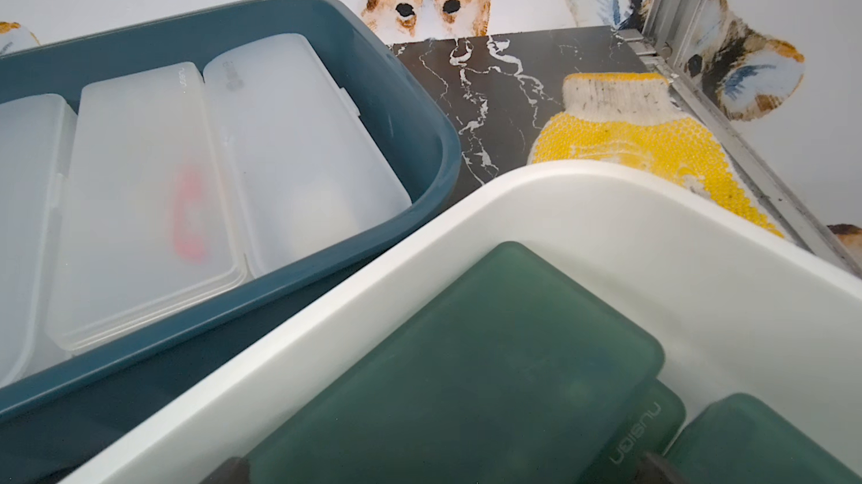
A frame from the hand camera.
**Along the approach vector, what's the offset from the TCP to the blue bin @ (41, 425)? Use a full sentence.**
The approach-axis offset between the TCP and the blue bin @ (41, 425) is 2.3 cm.

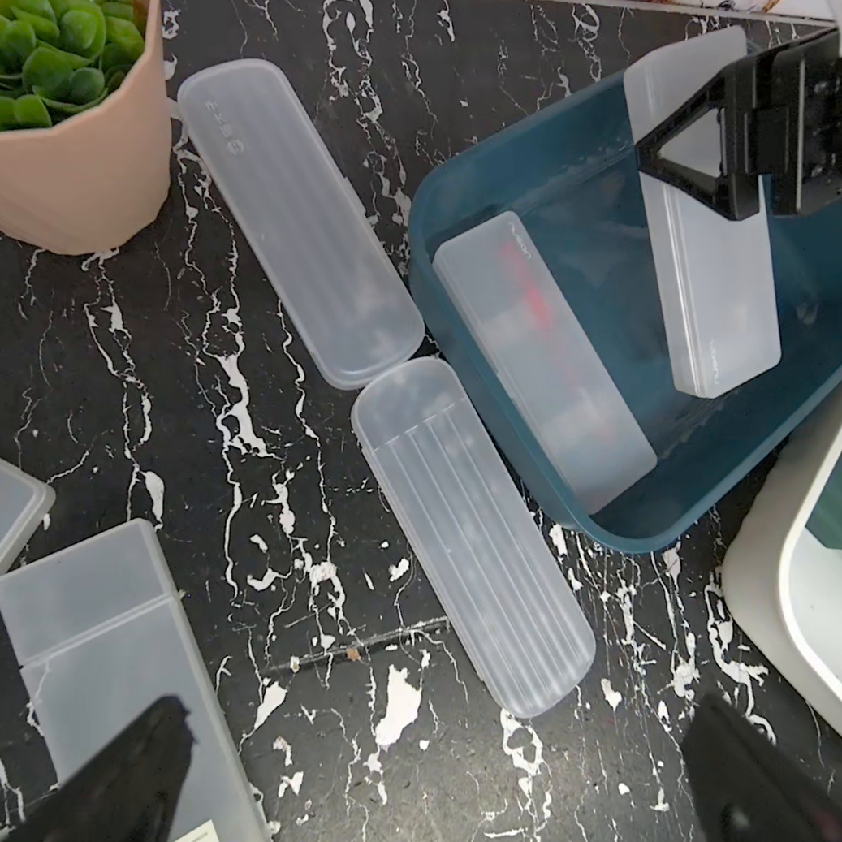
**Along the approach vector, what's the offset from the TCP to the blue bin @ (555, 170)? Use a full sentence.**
The approach-axis offset between the TCP and the blue bin @ (555, 170) is 37.3 cm.

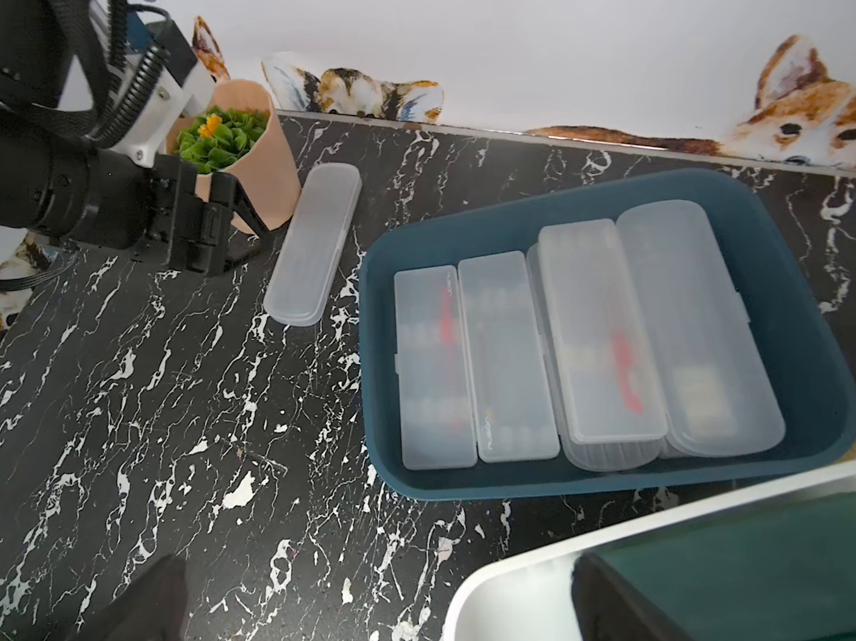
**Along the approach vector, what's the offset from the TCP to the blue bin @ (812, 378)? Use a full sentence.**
The approach-axis offset between the TCP and the blue bin @ (812, 378) is 18.9 cm.

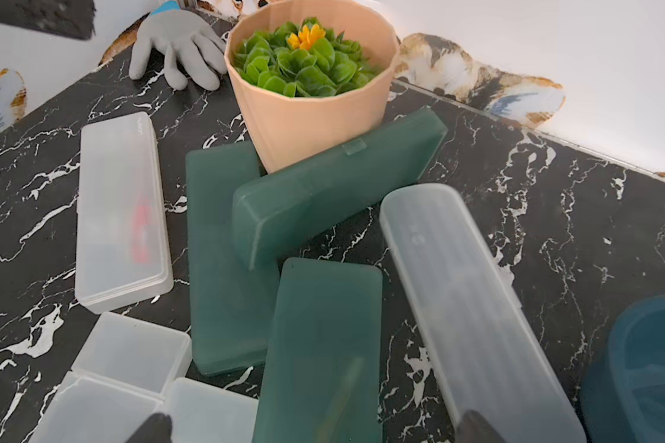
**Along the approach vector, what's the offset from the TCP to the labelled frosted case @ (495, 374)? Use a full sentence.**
The approach-axis offset between the TCP and the labelled frosted case @ (495, 374) is 13.6 cm.

